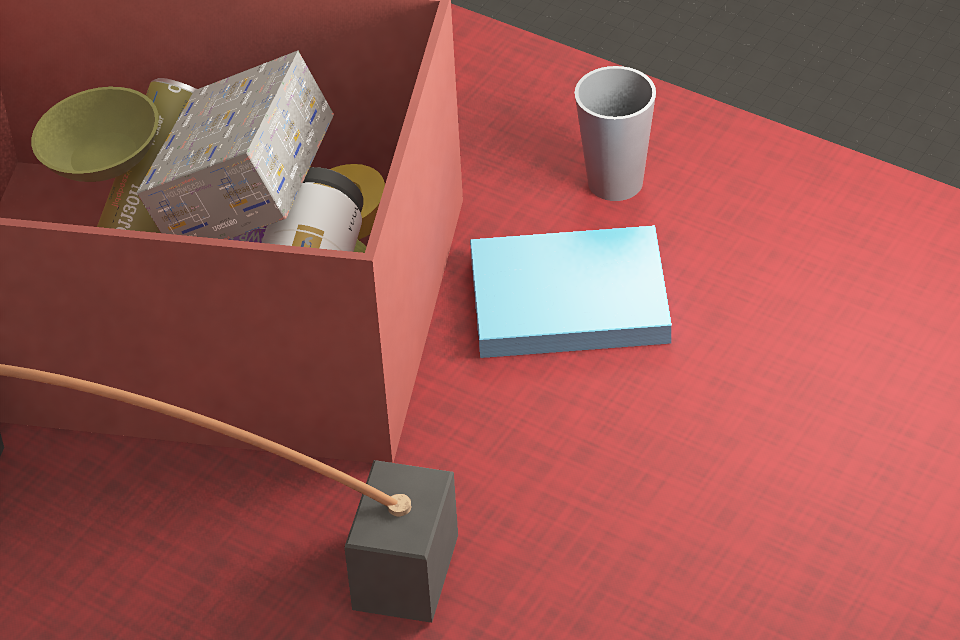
Q1. At what distance from the camera does the cup near [615, 129] appear? Don't use digits.
A1. two hundred six centimetres

Q2. At what distance from the camera does the bowl near [96, 133] appear? Don't use digits.
A2. two hundred centimetres

Q3. At what distance from the camera does the box near [569, 291] appear? Don't use digits.
A3. two hundred three centimetres

Q4. At what distance from the camera does the spot at pixel [640, 418] appear? Don't use digits.
A4. one hundred ninety-six centimetres

Q5. At what distance from the camera does the spot at pixel [555, 635] appear? Don't use digits.
A5. one hundred eighty-one centimetres

Q6. At what distance from the camera does the spot at pixel [375, 292] appear? Don't use digits.
A6. one hundred eighty centimetres

Q7. i need the depth for the spot at pixel [634, 44]
Don't use digits.
A7. three hundred forty-five centimetres

